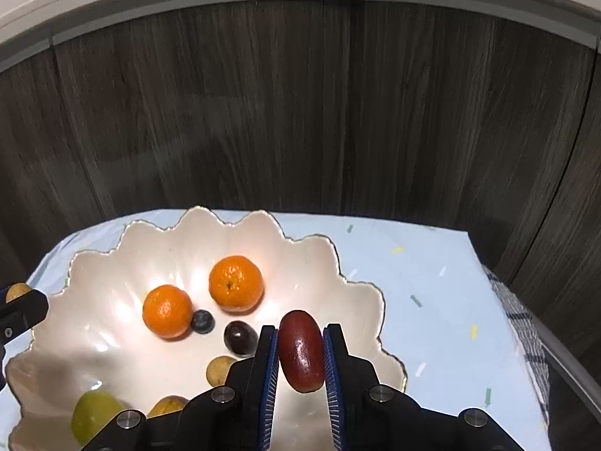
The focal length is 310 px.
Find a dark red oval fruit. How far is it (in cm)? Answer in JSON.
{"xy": [301, 350], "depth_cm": 10.8}
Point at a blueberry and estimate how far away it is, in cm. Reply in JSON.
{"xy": [202, 321], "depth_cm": 25.2}
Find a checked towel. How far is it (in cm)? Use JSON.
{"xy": [524, 334], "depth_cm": 24.4}
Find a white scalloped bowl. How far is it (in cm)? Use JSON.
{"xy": [102, 344], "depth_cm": 23.2}
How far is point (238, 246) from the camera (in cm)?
27.5
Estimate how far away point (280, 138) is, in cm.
50.1
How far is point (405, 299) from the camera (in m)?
0.28
